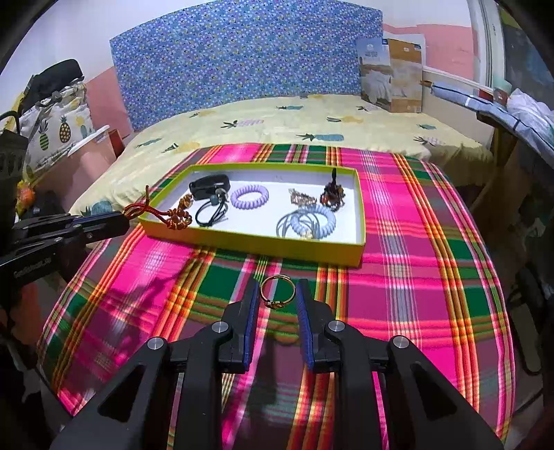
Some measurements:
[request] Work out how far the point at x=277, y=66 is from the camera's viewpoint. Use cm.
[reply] Approximately 110.8 cm.
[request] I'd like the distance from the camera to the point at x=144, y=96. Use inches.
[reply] The point at x=144, y=96 sits about 41.0 in away.
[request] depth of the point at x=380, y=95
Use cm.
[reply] About 108.1 cm.
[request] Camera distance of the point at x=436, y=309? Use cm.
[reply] It's about 15.4 cm away.
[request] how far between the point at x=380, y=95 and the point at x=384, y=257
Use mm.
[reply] approx 1409 mm
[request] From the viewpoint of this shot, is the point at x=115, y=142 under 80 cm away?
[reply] No
